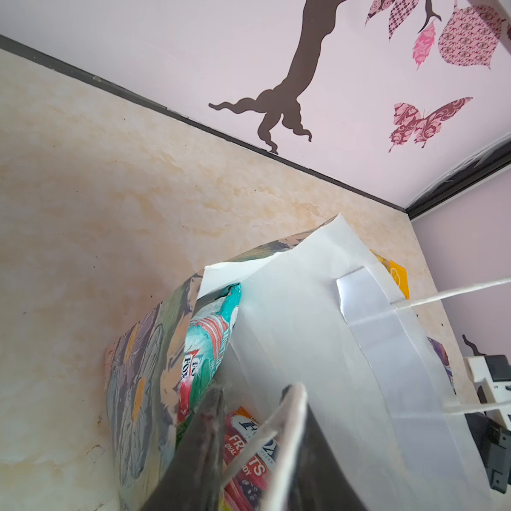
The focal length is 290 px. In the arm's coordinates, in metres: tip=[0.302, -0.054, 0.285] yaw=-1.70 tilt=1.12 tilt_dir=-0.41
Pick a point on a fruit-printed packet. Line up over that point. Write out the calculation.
Fruit-printed packet: at (245, 488)
Where the gripper would land: (117, 433)
Gap right in the image ≈ 0.089 m
Gap up in the image ≈ -0.038 m
Image right, in the arm's axes = (cos(yaw), sin(yaw)) = (cos(-1.70), sin(-1.70)) = (-0.129, -0.992)
Image up, in the arm's axes = (-sin(yaw), cos(yaw)) = (0.992, -0.129)
Move = gap right × image right + gap up × image up = 0.089 × (-0.129, -0.992) + (-0.038) × (0.992, -0.129) = (-0.049, -0.083) m
Goal = tip + move = (0.302, -0.054) + (-0.049, -0.083) = (0.253, -0.137) m
Length of the move = √((-0.049)² + (-0.083)²) = 0.096 m
Already lined up (within 0.02 m)? 0.096 ≥ 0.02, so no
